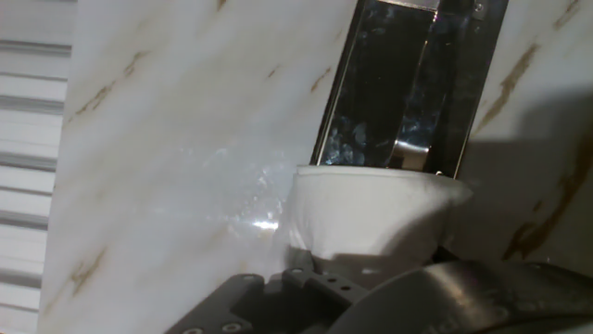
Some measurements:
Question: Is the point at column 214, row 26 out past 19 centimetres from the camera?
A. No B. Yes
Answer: B

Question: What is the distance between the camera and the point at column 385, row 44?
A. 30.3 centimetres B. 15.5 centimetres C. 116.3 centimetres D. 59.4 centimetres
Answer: A

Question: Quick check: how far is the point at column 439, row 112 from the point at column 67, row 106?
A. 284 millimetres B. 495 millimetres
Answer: A

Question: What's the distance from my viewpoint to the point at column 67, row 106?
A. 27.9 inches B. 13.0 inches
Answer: B

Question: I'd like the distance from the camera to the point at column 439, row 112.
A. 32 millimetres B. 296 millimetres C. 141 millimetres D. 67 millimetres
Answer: B

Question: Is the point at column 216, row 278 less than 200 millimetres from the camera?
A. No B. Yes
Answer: A

